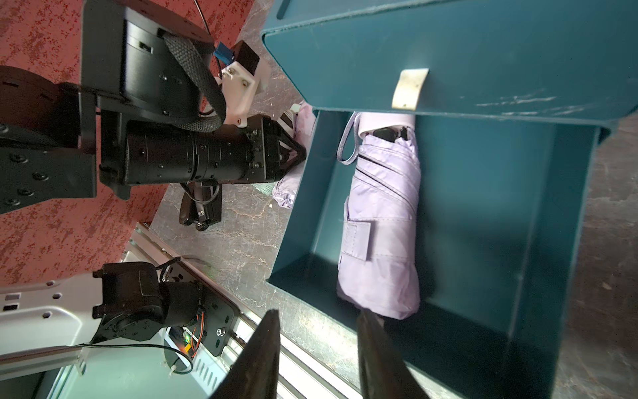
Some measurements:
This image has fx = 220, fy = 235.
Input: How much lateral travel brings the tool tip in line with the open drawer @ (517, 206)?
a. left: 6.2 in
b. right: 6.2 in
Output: b
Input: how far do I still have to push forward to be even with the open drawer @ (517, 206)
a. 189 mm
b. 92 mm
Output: b
